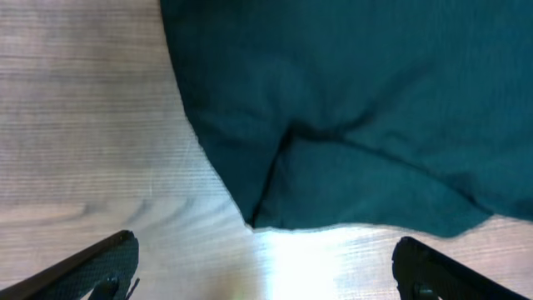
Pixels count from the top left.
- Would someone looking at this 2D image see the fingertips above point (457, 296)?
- Yes.
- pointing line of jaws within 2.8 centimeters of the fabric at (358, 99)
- No.
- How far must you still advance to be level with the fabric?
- 8.7 centimeters.
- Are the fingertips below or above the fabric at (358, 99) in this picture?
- Below.
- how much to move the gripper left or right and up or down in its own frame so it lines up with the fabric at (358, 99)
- Right 5.5 centimeters / up 2.9 centimeters.
